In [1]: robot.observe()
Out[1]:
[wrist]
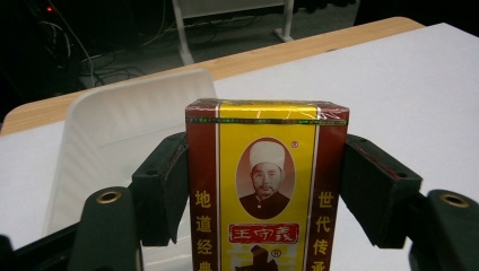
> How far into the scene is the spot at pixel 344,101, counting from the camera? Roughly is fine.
34 cm
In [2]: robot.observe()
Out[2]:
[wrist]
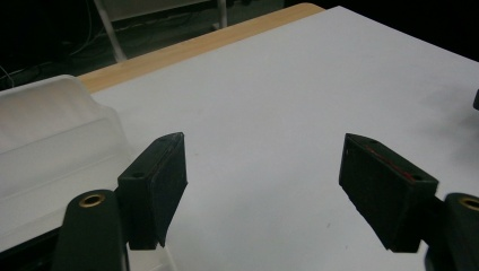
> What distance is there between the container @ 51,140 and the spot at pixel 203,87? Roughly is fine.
19 cm
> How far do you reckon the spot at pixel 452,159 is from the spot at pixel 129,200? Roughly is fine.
33 cm
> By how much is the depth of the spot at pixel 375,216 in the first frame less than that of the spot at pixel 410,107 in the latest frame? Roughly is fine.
25 cm
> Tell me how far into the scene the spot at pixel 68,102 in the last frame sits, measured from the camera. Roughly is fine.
23 cm
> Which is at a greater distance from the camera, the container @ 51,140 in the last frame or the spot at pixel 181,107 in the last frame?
the spot at pixel 181,107 in the last frame
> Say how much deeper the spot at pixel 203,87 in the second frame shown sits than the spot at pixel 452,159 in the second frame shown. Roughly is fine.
8 cm
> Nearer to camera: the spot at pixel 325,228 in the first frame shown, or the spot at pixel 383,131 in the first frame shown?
the spot at pixel 325,228 in the first frame shown
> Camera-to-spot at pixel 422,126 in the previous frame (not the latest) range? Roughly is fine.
30 cm
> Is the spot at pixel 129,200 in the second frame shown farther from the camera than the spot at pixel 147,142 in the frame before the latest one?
no
